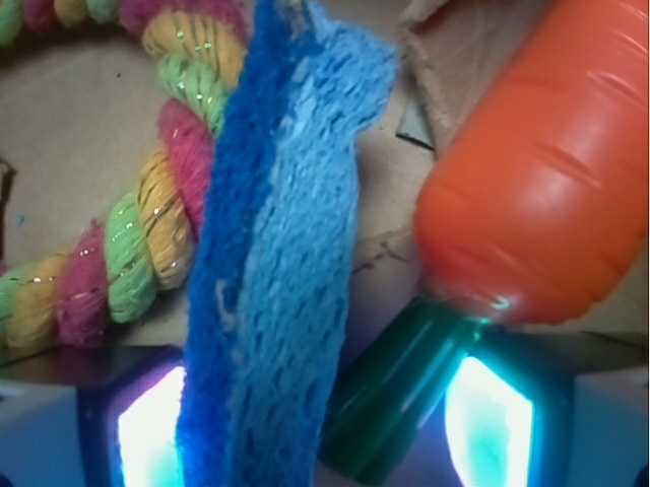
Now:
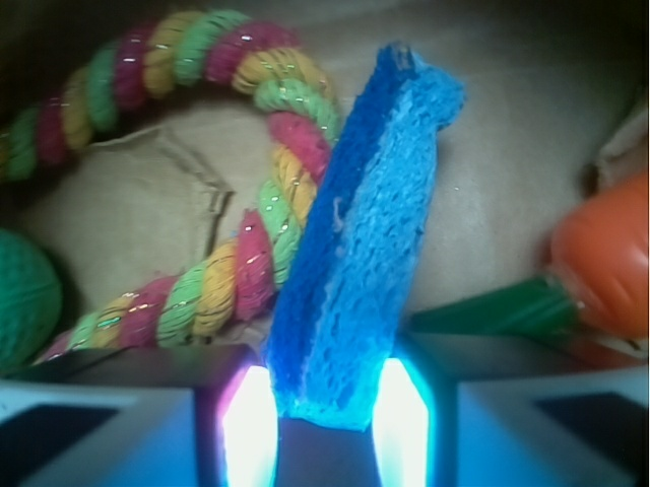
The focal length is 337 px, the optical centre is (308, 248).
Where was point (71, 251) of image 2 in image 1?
out of view
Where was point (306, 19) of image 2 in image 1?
out of view
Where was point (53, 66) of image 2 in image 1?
out of view
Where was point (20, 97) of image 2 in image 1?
out of view
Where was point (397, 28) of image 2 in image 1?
out of view
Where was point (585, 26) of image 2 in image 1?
out of view
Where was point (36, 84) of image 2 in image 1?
out of view
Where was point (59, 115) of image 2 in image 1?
out of view
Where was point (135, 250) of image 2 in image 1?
out of view
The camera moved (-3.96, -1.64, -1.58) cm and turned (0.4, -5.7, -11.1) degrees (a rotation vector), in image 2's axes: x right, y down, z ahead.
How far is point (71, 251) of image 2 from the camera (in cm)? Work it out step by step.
Same point in image 1: out of view, so can't triangulate
Depth ~ 10.6 cm
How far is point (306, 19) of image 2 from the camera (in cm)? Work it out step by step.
Same point in image 1: out of view, so can't triangulate
Depth ~ 9.2 cm
